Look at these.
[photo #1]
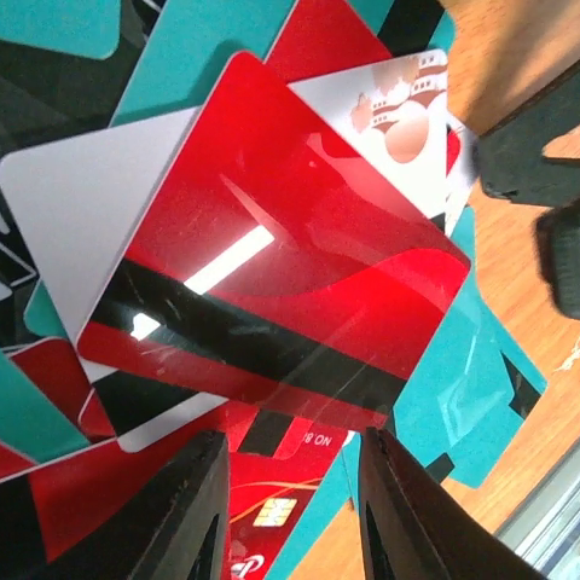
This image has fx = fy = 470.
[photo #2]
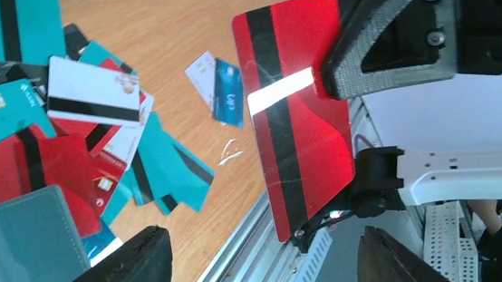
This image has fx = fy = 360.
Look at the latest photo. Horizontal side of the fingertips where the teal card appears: left
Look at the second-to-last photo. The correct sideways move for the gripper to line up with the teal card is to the left.
